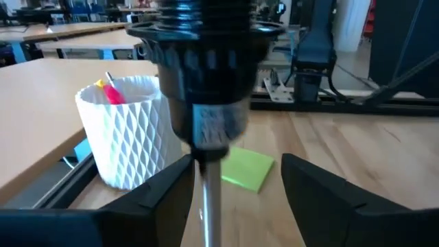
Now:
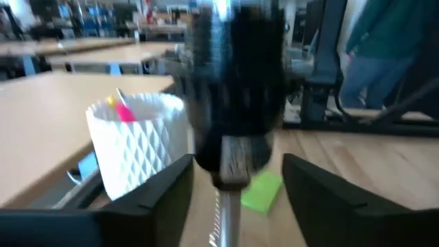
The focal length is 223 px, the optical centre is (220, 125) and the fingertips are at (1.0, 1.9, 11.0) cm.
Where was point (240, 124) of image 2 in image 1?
[211, 92]
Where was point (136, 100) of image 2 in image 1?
[125, 82]
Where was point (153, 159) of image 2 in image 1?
[143, 140]
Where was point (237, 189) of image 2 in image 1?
[215, 160]
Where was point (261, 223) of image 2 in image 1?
[253, 200]
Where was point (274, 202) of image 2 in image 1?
[265, 181]
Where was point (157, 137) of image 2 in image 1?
[146, 118]
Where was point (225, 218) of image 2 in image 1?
[206, 192]
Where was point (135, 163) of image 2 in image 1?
[125, 144]
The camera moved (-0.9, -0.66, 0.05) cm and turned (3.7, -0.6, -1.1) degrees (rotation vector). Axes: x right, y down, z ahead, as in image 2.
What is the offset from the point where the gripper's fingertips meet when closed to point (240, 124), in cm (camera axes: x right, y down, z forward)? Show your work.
In image 1: (211, 92)
Lens distortion: small
With the camera's turn undone = (211, 92) rotated by (-3.7, 0.6, 1.1) degrees = (214, 106)
Disparity in x = 214 - 240 = -26 px
Pixels from centre = 214 - 220 = -6 px
Depth = (focal length * move right - pixels from centre * move ahead) / disparity = (223 * (-0.9) - (-6) * 0.05) / (-26) = (-200.7 - (-0.3)) / (-26) = -200.4 / (-26) = 7.7 cm
Right of the camera = (x - centre x) * depth / focal length = (240 - 220) * 7.7 / 223 = 0.7 cm
Down from the camera = (y - centre y) * depth / focal length = (124 - 125) * 7.7 / 223 = 0.0 cm
Offset = (right, down, depth) - fingertips = (0.7, 0.0, 7.7) - (1.0, 1.9, 11.0) = (-0.3, -1.9, -3.3) cm
Between the fingers? no
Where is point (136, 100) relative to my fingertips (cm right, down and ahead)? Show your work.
In image 1: (125, 82)
Lens distortion: small
With the camera's turn undone = (125, 82) rotated by (-3.7, 0.6, 1.1) degrees = (129, 95)
Disparity in x = 129 - 136 = -7 px, too small to triangulate
Depth by eye ~ 31.6 cm
Right of the camera ~ -12.1 cm
Down from the camera ~ -3.6 cm
Offset = (right, down, depth) - fingertips = (-12.1, -3.6, 31.6) - (1.0, 1.9, 11.0) = (-13.1, -5.5, 20.6) cm
Between the fingers? no
